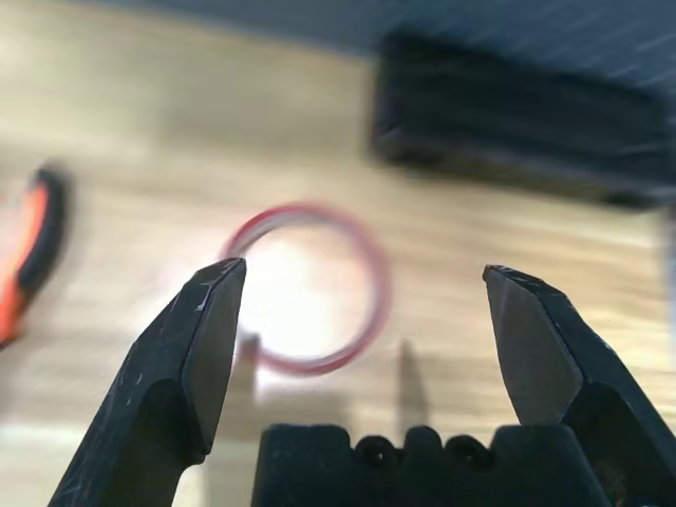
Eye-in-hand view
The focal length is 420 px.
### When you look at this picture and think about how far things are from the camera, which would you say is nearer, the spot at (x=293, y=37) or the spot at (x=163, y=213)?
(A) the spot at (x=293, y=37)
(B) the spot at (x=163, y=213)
(B) the spot at (x=163, y=213)

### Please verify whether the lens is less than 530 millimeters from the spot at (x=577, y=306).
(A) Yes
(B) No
(A) Yes

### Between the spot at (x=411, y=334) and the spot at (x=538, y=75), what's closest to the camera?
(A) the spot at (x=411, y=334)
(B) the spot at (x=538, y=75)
(A) the spot at (x=411, y=334)

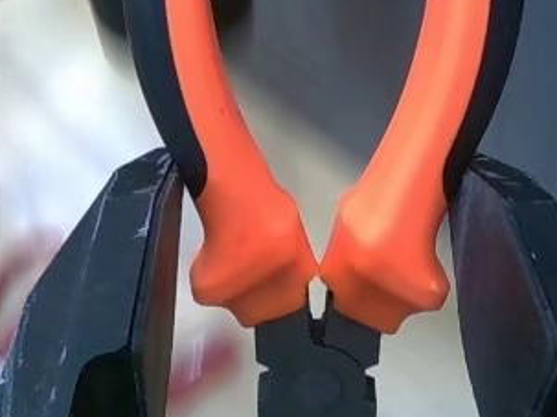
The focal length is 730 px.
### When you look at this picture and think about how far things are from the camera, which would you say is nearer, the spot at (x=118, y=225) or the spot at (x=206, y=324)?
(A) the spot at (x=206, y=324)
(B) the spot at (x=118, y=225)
(B) the spot at (x=118, y=225)

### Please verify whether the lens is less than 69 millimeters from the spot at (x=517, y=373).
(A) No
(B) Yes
(A) No

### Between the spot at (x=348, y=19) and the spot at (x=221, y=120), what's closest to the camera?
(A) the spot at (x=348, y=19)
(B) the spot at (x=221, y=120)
(B) the spot at (x=221, y=120)

